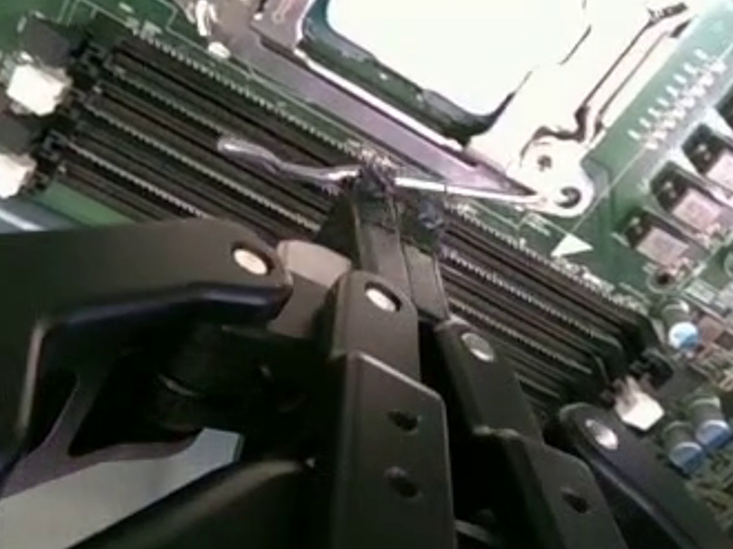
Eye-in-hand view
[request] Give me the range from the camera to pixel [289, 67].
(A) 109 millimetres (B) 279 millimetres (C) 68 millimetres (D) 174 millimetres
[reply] (D) 174 millimetres
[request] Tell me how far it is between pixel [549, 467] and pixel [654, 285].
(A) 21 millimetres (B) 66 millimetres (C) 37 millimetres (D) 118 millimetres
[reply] (D) 118 millimetres
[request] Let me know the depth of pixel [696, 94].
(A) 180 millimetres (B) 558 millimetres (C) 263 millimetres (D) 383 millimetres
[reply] (A) 180 millimetres
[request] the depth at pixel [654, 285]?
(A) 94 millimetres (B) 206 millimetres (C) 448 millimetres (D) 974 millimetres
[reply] (B) 206 millimetres
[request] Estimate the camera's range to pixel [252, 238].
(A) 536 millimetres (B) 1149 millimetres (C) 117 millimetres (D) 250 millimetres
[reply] (C) 117 millimetres
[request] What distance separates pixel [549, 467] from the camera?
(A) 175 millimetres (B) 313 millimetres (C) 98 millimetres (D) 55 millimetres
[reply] (C) 98 millimetres
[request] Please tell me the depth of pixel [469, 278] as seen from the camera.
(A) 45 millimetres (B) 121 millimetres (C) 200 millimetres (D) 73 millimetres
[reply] (C) 200 millimetres
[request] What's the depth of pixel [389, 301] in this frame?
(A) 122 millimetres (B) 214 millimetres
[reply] (A) 122 millimetres
